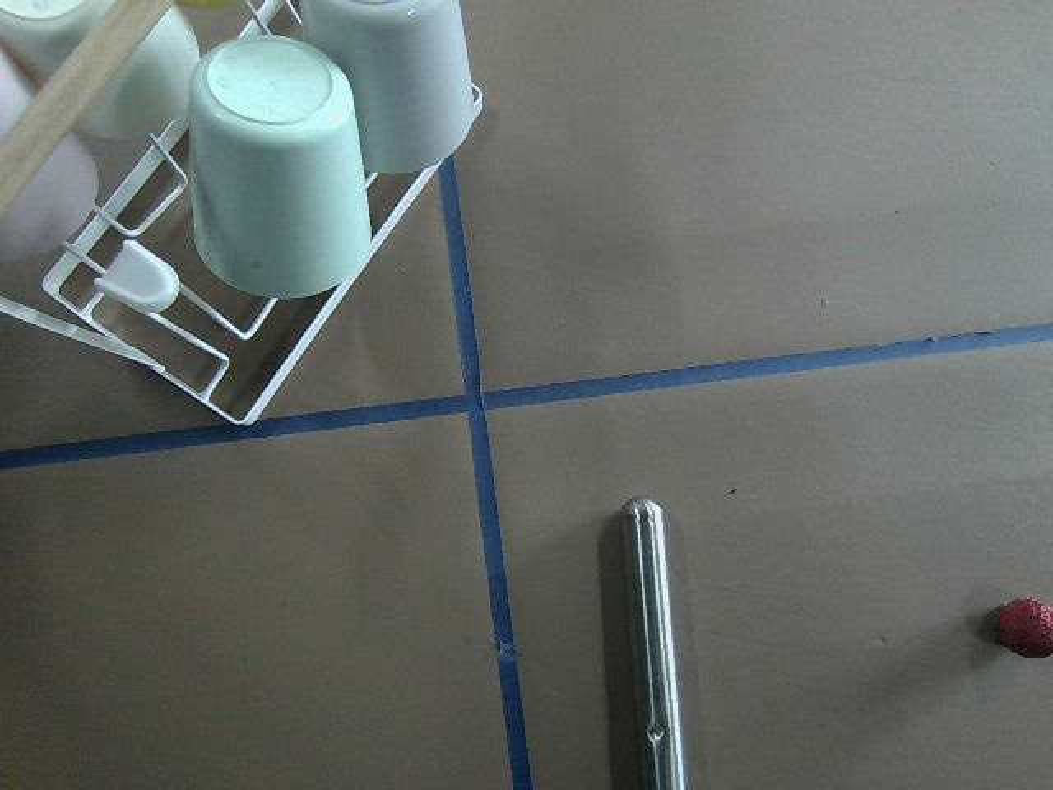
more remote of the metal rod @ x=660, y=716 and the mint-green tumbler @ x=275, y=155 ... the metal rod
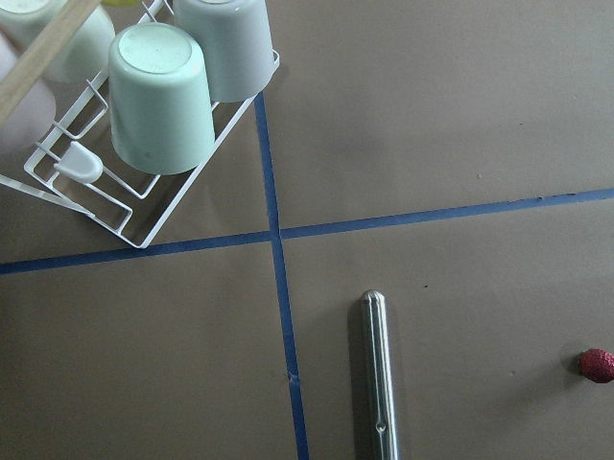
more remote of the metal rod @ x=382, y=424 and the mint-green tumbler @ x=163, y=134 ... the metal rod
